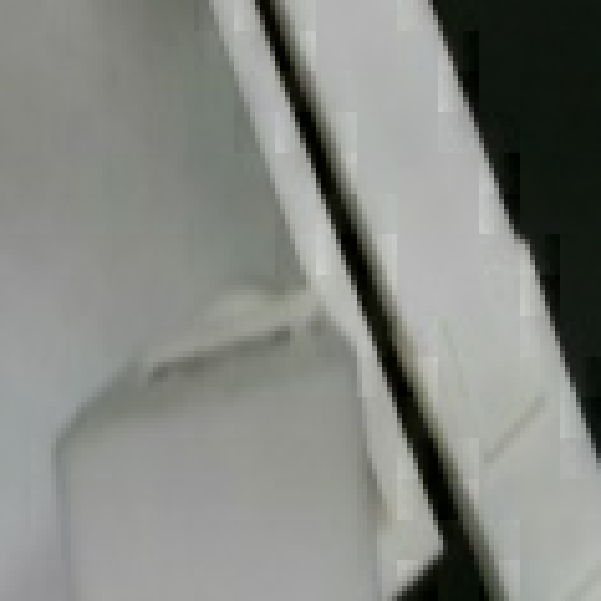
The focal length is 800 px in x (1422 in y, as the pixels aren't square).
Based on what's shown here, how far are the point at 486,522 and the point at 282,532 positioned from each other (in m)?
0.072

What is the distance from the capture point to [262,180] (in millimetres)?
164

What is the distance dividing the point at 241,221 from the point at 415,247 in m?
0.042

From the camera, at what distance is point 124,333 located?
164mm

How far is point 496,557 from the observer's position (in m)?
0.140

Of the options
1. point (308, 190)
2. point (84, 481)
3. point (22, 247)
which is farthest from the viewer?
point (22, 247)

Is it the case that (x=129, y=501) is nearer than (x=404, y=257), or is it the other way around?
(x=129, y=501)

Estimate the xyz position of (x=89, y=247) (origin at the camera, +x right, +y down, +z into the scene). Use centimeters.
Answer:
(-4.4, -0.6, 16.3)

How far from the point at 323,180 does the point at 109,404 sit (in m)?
0.072

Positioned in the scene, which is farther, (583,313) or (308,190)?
(583,313)

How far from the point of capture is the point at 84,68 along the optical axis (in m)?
0.161

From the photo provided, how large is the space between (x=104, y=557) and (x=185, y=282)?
0.294 feet

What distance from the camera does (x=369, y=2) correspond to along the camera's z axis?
0.133 m

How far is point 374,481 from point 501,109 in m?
0.054

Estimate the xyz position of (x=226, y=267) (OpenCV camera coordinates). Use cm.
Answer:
(-1.5, -0.4, 16.4)

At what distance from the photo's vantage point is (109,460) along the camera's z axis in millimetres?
76

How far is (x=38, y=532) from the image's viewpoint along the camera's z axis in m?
0.165

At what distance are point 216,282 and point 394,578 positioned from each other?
0.051m

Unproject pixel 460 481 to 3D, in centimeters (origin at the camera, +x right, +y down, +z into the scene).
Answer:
(2.7, 1.7, 14.0)

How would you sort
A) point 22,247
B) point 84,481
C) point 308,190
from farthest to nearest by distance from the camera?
point 22,247, point 308,190, point 84,481

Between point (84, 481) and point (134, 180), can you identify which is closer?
point (84, 481)

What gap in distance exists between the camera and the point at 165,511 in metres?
0.076

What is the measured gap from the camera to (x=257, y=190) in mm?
164
